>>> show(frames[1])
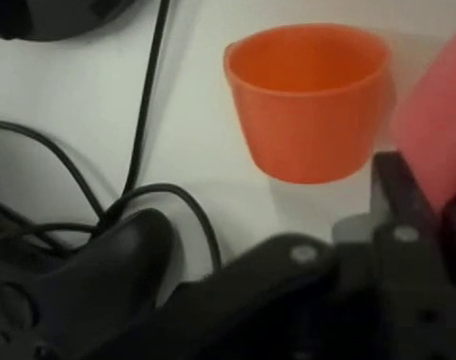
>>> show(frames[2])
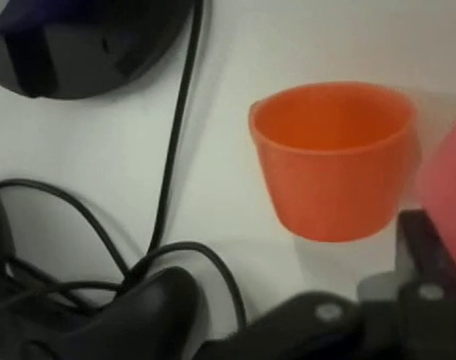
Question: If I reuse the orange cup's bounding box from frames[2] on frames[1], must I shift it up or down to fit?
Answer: Up

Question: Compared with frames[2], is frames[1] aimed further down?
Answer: Yes

